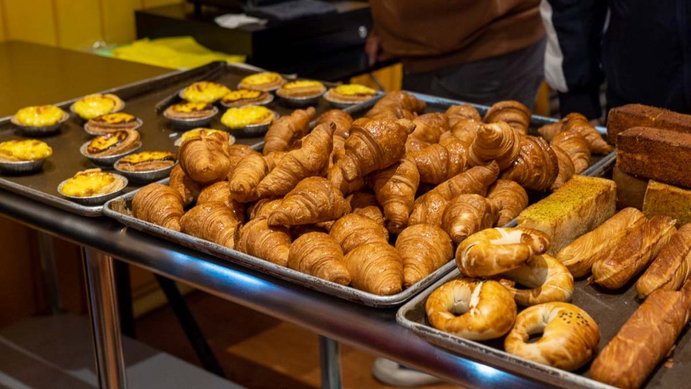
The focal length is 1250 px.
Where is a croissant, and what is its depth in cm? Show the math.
Location: (310, 204)
Edges: (268, 216), (342, 195)
Span in the image = sqrt((342 - 268)^2 + (216 - 195)^2) = 77 px
Actual span: about 10.9 cm
Distance from the camera = focal length * actual span / span in the image = 1250 * 10.9 / 77 = 176.9 cm
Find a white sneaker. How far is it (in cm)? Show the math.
Location: (400, 374)
Edges: (372, 367), (443, 381)
Span in the image = sqrt((443 - 372)^2 + (381 - 367)^2) = 72 px
Actual span: about 17.7 cm
Distance from the camera = focal length * actual span / span in the image = 1250 * 17.7 / 72 = 307.3 cm
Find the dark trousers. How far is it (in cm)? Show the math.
Location: (486, 78)
Edges: (403, 88), (542, 71)
Span in the image = sqrt((542 - 403)^2 + (88 - 71)^2) = 140 px
Actual span: about 34.8 cm
Distance from the camera = focal length * actual span / span in the image = 1250 * 34.8 / 140 = 310.7 cm
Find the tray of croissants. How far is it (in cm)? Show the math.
Location: (364, 192)
Edges: (111, 216), (612, 161)
Span in the image = sqrt((612 - 111)^2 + (216 - 161)^2) = 504 px
Actual span: about 75.3 cm
Distance from the camera = focal length * actual span / span in the image = 1250 * 75.3 / 504 = 186.8 cm
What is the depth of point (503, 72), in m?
3.059
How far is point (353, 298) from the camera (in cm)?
165.6
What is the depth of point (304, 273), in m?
1.698
